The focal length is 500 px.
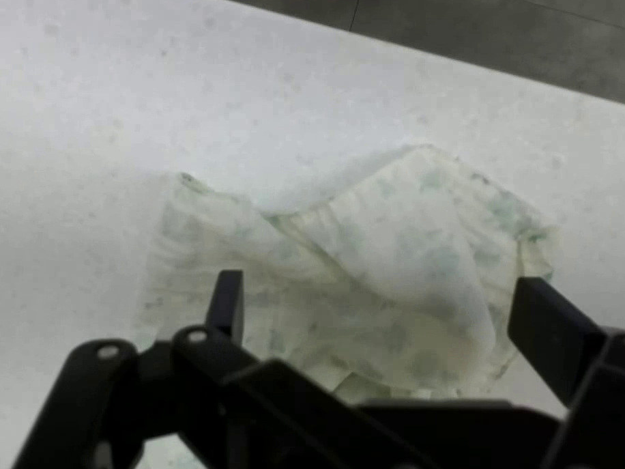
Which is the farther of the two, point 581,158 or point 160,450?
point 160,450

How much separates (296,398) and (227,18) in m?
0.158

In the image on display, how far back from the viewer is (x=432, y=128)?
204 mm

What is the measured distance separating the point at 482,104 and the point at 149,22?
0.135 meters

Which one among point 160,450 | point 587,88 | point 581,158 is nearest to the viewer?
point 581,158

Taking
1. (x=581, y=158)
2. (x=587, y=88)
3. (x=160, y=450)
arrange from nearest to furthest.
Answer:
1. (x=581, y=158)
2. (x=160, y=450)
3. (x=587, y=88)

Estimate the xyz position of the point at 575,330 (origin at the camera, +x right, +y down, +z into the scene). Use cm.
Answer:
(6.6, 2.4, 13.1)

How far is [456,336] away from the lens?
8.78 inches

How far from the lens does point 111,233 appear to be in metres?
0.235

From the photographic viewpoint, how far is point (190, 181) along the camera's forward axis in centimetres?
21.9

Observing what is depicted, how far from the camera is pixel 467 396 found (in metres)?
0.239

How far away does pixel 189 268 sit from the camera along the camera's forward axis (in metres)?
0.235

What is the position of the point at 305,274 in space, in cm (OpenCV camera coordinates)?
(-0.3, 1.8, 22.1)

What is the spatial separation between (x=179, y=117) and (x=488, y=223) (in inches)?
5.43

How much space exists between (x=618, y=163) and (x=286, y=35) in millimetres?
140

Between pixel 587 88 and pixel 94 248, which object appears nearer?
pixel 94 248

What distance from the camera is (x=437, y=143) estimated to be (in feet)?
0.678

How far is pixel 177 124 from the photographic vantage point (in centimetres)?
21.2

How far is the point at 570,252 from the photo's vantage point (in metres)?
0.221

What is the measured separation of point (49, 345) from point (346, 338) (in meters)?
0.163

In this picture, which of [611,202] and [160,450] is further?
[160,450]

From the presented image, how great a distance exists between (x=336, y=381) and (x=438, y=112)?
5.20 inches

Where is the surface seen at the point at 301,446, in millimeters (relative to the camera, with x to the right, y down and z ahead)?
(-2, 34, 79)
